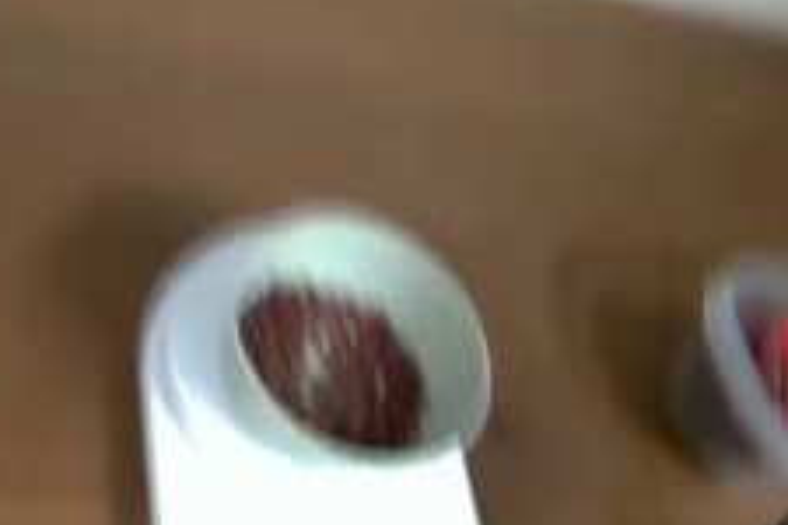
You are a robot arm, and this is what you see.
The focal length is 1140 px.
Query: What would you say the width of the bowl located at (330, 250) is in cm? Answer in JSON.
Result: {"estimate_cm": 12.0}
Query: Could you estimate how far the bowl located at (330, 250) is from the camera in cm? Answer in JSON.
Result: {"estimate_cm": 53.0}
